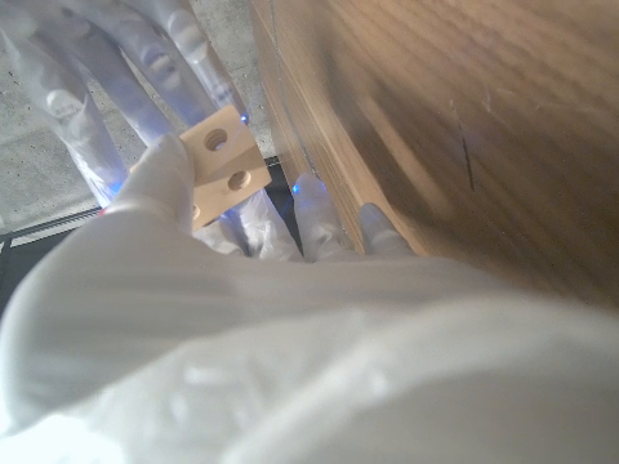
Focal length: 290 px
am i right that the surface at (x=375, y=227) is further from camera than the surface at (x=213, y=103)
nope

Given the surface at (x=312, y=115) and the surface at (x=219, y=67), return the one closer to the camera. Use a full sentence.
Depth-wise, of the surface at (x=312, y=115) and the surface at (x=219, y=67), the nearer is the surface at (x=219, y=67).

Find the distance between the surface at (x=63, y=76) and the surface at (x=213, y=103). Round it. Use a full sentence.
A string stretched from the surface at (x=63, y=76) to the surface at (x=213, y=103) would measure 8 cm.

From this vantage point, how far off is the surface at (x=570, y=203)? Round it. Use a full sentence.
The distance from the camera to the surface at (x=570, y=203) is 10 cm.

Please tell me whether the surface at (x=63, y=76) or the surface at (x=533, y=57) is farther from the camera. Use a full sentence.
Out of the surface at (x=63, y=76) and the surface at (x=533, y=57), the one further from the camera is the surface at (x=63, y=76).

